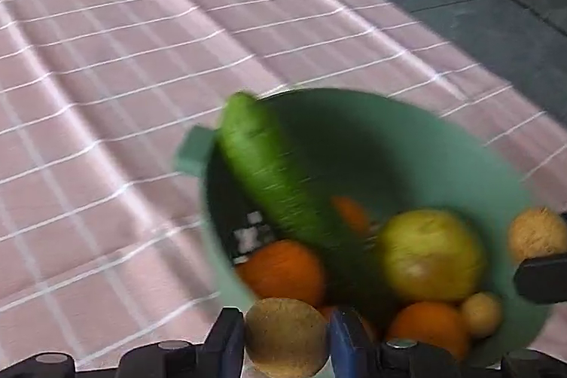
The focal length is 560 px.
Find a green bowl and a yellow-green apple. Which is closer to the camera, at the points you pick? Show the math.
Green bowl: at (442, 145), depth ≈ 35.0 cm
Yellow-green apple: at (429, 253), depth ≈ 29.7 cm
Compare the depths: 29.7 < 35.0
Closer to the camera: yellow-green apple
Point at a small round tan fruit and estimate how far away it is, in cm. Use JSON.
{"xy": [285, 339], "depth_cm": 14.4}
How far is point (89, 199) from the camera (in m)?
0.335
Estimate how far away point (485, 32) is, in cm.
172.0
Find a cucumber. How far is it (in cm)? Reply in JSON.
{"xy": [269, 166], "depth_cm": 26.6}
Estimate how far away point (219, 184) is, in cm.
26.9
